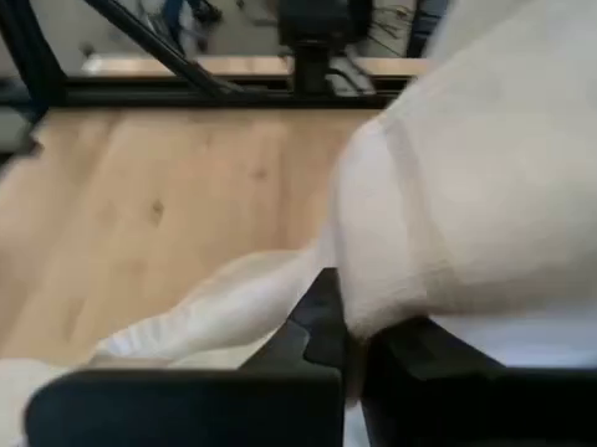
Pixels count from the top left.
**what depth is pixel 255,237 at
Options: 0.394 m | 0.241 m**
0.394 m

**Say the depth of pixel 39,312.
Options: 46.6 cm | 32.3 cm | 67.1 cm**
32.3 cm

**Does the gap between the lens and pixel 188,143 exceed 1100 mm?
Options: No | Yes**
No

